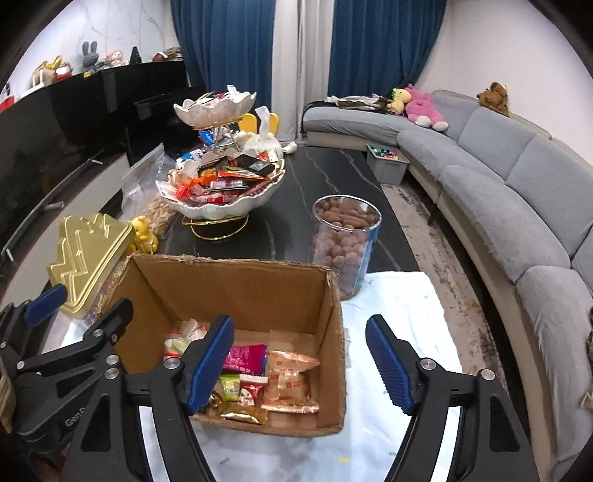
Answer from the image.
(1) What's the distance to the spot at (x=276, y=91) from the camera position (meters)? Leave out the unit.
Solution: 1.891
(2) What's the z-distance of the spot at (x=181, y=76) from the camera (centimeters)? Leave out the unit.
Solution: 171.2
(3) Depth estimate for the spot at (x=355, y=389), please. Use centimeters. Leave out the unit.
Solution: 26.0
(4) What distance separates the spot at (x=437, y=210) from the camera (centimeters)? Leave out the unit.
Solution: 129.9
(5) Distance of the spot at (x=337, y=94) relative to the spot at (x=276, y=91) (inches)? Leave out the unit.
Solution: 25.4
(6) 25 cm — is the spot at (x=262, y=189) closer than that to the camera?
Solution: Nope.
